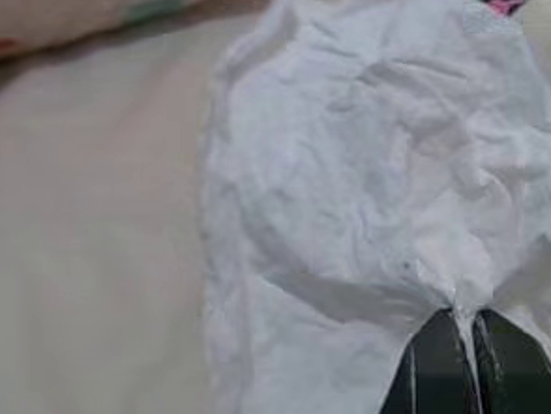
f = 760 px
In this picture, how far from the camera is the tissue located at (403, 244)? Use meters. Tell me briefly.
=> Maybe 0.117 m.
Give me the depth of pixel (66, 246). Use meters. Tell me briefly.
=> Approximately 0.282 m.
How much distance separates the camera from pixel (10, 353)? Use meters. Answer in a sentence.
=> That's 0.244 m.
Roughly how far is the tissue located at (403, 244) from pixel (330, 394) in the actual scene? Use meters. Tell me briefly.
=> Estimated: 0.027 m.
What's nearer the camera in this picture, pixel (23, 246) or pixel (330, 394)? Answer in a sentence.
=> Pixel (330, 394) is nearer the lens.
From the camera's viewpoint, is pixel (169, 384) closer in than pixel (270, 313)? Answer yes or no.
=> No
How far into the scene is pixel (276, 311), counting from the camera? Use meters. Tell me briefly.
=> Estimated at 0.127 m.
